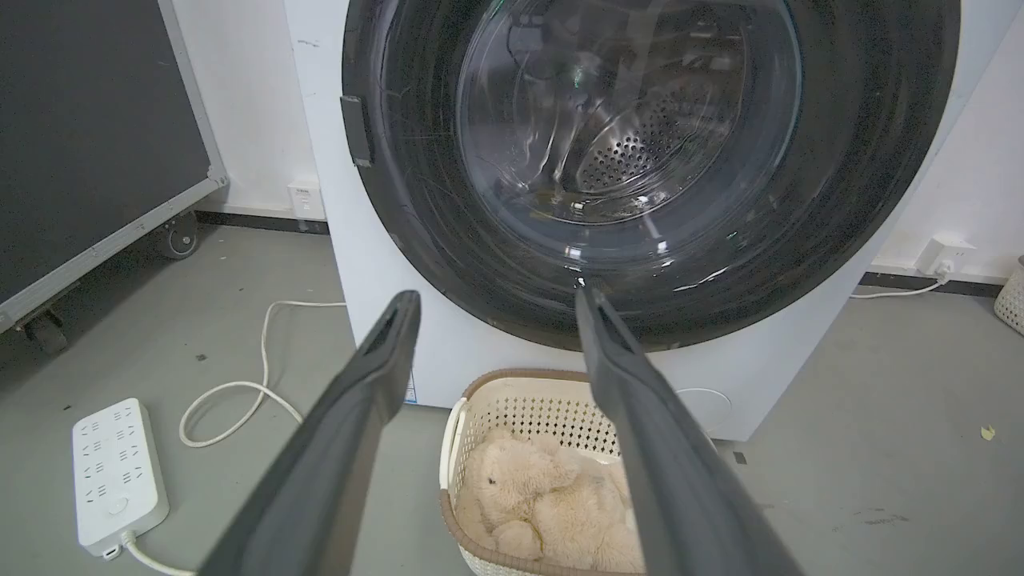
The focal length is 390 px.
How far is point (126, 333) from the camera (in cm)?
78.9
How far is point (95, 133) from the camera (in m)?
0.708
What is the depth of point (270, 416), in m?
0.642
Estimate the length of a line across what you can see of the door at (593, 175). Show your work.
Real span ≈ 48.2 cm
Edges: (360, 175), (914, 175)
Span in the image = 914 − 360 = 554 px
